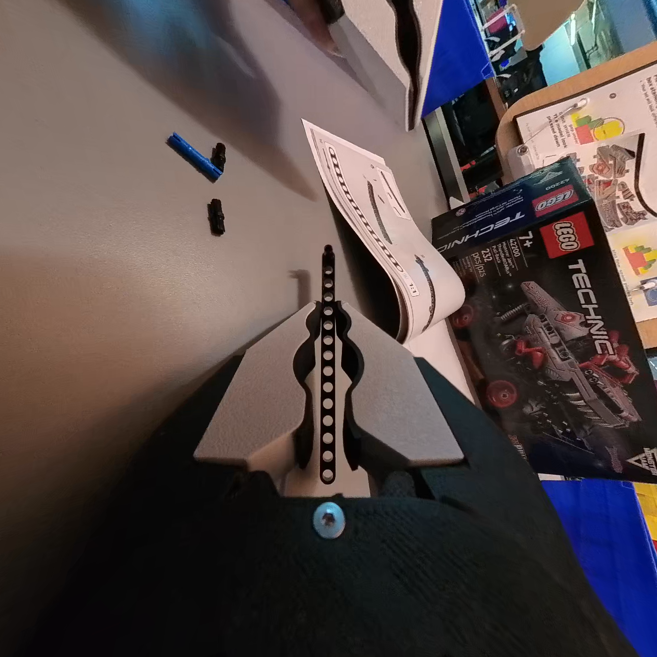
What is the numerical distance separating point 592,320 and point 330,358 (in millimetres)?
251

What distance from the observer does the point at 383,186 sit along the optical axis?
277 mm

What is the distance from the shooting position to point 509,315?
0.281 m

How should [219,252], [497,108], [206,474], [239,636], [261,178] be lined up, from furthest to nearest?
[497,108], [261,178], [219,252], [206,474], [239,636]

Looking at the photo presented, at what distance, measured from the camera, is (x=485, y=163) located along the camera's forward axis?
0.725m

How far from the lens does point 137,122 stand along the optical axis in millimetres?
117

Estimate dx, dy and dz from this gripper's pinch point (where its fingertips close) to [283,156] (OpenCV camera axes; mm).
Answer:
(-29, -98, 27)

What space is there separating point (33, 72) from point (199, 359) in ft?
0.372

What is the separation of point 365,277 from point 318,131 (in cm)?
12.0

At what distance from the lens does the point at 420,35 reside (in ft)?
0.425

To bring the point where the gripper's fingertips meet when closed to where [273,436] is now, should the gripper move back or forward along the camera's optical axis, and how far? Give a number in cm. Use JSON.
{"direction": "back", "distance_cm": 8.5}

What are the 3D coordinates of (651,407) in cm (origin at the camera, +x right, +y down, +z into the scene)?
(27.8, 6.8, 23.7)

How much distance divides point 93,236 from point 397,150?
1.121ft

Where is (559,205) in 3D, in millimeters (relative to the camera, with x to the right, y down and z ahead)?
(202, -107, 241)

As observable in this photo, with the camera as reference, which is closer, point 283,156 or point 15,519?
point 15,519

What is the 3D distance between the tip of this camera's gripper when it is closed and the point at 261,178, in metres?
0.084

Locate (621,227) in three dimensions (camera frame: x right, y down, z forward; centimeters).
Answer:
(33.1, -11.5, 31.1)

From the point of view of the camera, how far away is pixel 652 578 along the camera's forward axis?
9.33 inches

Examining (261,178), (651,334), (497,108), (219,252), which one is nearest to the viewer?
(219,252)

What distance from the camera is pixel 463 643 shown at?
0.123 ft

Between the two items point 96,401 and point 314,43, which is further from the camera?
point 314,43

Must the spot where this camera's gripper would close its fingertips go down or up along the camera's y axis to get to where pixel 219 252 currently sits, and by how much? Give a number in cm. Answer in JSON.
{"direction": "up", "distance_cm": 2.1}

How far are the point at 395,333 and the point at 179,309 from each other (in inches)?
6.40

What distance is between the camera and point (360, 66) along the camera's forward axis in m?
0.134

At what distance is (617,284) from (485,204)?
14.8 centimetres

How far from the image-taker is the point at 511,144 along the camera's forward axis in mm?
356

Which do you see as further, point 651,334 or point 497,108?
point 497,108
